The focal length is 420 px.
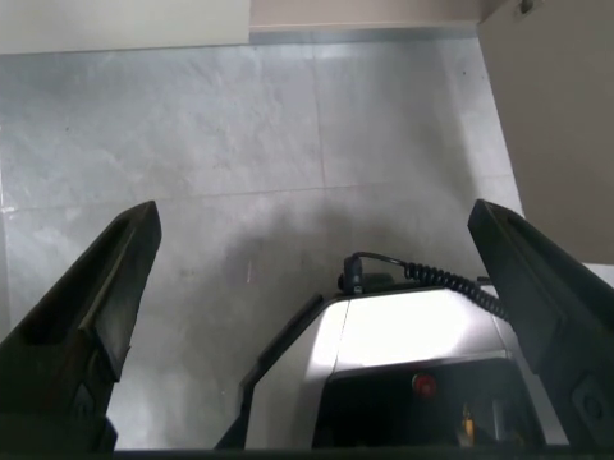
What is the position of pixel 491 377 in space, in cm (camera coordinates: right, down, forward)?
(23.1, 18.6, 52.9)

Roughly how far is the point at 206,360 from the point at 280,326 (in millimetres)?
141

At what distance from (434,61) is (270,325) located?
56.2cm

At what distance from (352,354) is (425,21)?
0.485 m

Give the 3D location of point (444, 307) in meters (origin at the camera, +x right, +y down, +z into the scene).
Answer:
(0.168, 0.095, 0.518)

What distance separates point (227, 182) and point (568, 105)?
50.6 cm

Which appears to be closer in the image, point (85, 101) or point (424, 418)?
point (424, 418)

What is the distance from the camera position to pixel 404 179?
2.525 feet

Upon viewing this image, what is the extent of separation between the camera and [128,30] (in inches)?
20.13

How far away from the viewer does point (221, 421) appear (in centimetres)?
71.6

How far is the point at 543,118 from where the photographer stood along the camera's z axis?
23.21 inches

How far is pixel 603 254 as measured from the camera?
528 millimetres

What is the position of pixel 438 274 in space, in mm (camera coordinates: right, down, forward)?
(162, 55, 524)

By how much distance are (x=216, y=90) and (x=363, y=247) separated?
375 mm

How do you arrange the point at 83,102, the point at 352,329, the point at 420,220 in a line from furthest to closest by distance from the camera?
the point at 420,220, the point at 83,102, the point at 352,329

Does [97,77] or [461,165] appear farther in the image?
[461,165]

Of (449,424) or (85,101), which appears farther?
(85,101)

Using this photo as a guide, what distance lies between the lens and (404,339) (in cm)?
51.7

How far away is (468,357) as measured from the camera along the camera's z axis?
52.9 cm

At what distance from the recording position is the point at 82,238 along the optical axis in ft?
2.178

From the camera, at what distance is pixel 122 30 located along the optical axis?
1.669 feet

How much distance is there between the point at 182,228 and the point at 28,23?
13.71 inches

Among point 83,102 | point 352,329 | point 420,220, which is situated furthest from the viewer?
point 420,220
